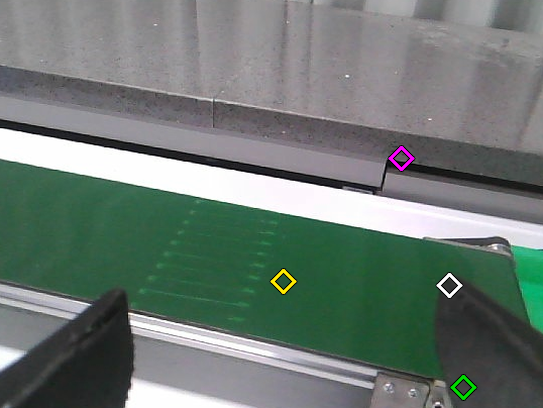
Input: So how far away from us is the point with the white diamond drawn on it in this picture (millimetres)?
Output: 108 millimeters
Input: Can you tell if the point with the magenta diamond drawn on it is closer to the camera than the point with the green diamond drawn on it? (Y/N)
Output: N
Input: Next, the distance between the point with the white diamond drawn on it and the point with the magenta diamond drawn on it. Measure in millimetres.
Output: 496 millimeters
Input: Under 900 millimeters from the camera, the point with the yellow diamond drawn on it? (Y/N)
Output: Y
